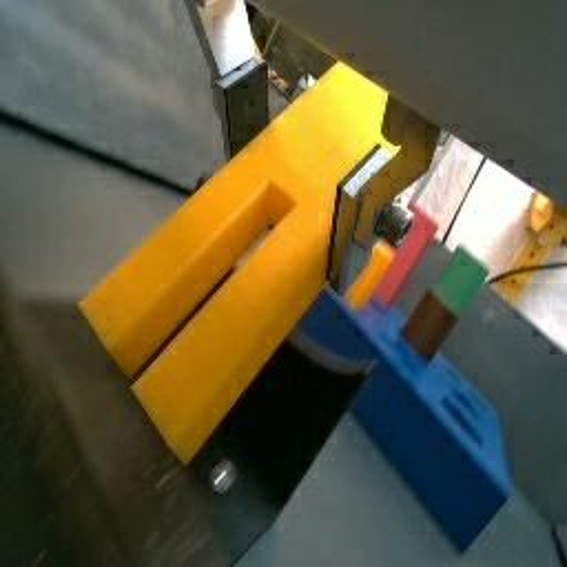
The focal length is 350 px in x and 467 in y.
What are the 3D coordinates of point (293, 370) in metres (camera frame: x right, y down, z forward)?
(0.008, 0.030, 0.159)

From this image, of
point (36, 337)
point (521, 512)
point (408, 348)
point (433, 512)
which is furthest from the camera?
point (521, 512)

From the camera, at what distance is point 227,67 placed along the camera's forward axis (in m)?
0.130

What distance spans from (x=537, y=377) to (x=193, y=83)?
0.550 m

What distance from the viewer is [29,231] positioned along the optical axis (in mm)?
196

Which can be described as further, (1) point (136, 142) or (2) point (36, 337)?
(1) point (136, 142)

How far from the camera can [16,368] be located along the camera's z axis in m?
0.130

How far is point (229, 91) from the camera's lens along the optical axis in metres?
0.130

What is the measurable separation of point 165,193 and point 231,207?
0.282 metres

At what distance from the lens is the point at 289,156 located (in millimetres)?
133

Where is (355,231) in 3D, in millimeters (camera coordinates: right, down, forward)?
(24, -12, 104)

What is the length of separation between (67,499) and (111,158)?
28.4 centimetres

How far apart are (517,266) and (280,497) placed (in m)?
0.541

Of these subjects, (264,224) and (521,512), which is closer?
(264,224)

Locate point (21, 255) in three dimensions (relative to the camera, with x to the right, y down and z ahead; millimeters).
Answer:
(-134, -11, 179)

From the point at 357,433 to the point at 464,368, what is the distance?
0.991ft

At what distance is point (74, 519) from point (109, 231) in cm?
17.5

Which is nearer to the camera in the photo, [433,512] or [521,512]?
[433,512]

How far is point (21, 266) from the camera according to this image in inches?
6.82

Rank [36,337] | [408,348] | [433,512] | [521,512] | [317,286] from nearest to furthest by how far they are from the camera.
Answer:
1. [317,286]
2. [36,337]
3. [433,512]
4. [408,348]
5. [521,512]

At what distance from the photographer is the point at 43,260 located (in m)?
0.186

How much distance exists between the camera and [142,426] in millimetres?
146

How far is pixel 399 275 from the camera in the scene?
1.473ft
